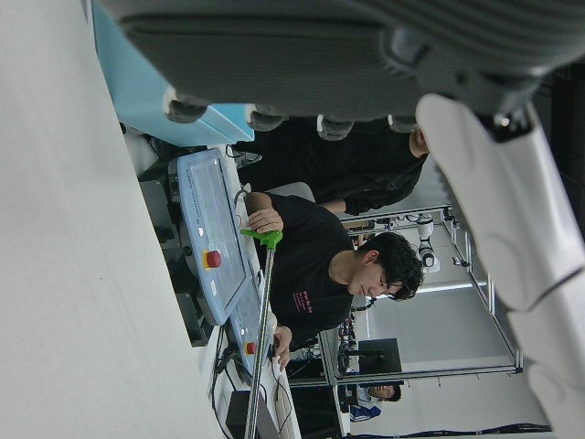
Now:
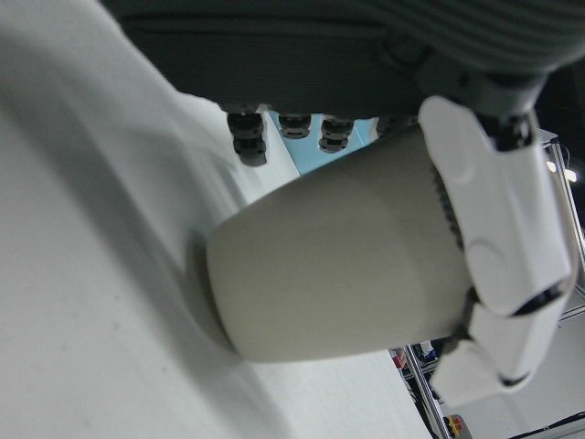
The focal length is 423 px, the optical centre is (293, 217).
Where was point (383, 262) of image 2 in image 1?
out of view
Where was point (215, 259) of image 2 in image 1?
out of view
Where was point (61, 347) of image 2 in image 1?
out of view
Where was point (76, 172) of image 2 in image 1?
out of view
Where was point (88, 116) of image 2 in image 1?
out of view
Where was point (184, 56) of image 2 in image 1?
on the gripper
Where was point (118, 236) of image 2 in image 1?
out of view
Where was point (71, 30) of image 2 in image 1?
out of view
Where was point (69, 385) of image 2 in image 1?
out of view
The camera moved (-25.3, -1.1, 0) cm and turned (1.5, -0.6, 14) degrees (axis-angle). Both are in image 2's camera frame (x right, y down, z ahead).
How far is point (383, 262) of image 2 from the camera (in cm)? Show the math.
Same point in image 1: out of view, so can't triangulate
Depth: about 10.8 cm
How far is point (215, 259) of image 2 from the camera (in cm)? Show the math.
Same point in image 1: out of view, so can't triangulate
Depth: about 13.8 cm
